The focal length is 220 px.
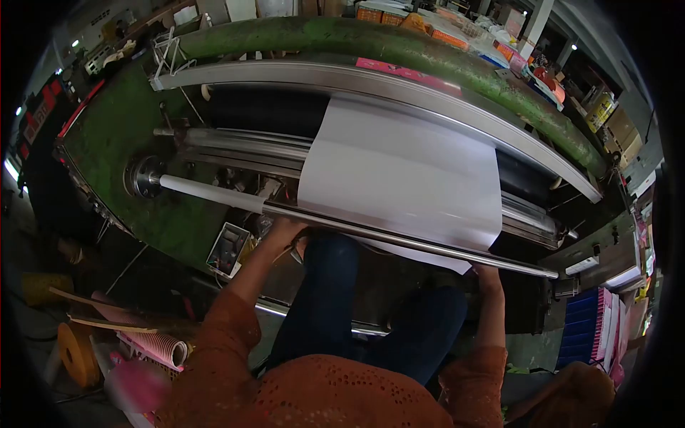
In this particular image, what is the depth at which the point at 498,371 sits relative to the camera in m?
0.240

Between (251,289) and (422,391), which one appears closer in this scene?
(422,391)

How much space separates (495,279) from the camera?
377mm

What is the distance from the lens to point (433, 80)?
29.56 inches

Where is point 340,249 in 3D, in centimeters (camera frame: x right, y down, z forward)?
(1.2, 7.5, 52.1)

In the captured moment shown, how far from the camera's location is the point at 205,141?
0.452 m

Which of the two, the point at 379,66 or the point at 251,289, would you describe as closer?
the point at 251,289

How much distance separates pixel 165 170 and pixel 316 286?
512mm

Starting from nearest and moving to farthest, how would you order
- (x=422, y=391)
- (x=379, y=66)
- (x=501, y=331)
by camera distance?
(x=422, y=391) → (x=501, y=331) → (x=379, y=66)

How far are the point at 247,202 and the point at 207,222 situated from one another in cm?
57.7

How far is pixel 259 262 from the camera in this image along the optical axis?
1.342ft

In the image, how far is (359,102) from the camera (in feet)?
1.579

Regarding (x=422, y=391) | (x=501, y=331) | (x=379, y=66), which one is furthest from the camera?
(x=379, y=66)

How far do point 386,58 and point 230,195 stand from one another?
1.231ft

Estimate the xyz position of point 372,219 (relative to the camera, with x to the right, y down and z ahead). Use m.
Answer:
(0.074, 0.002, 0.440)

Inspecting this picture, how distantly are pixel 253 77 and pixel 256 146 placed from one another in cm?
15.6

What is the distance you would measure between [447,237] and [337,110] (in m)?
0.387

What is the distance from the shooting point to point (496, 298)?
0.355 meters

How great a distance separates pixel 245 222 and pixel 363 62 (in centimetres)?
93.7

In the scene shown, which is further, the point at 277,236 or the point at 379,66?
the point at 379,66

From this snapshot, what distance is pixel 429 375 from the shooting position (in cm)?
41.7

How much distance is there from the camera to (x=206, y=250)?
32.83 inches

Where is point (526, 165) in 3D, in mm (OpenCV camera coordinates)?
(553, -152, 442)
